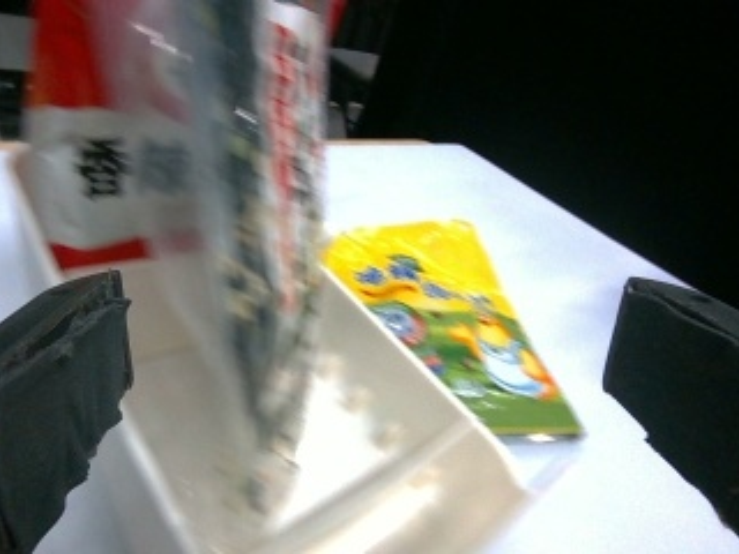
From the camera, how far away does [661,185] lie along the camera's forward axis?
0.957 meters

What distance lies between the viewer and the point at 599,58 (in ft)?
3.474

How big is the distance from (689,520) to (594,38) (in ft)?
3.393

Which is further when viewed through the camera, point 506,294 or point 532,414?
point 506,294

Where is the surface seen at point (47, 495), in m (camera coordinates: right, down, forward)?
(-0.042, 0.029, 0.061)

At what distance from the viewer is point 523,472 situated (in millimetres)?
277

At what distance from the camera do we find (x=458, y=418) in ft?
0.734

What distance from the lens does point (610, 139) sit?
1.040m

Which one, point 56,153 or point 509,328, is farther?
point 509,328

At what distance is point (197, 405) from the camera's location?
233 mm

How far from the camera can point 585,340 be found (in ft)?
1.349

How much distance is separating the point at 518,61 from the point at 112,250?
1.255 m

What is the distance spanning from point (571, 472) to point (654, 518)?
4.6cm

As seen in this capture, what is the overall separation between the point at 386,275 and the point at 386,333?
0.112m

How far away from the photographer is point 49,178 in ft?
0.574

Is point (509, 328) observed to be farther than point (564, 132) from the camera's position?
No

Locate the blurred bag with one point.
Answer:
[252, 231]

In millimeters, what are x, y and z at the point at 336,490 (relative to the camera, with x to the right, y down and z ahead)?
(-15, 95, 222)
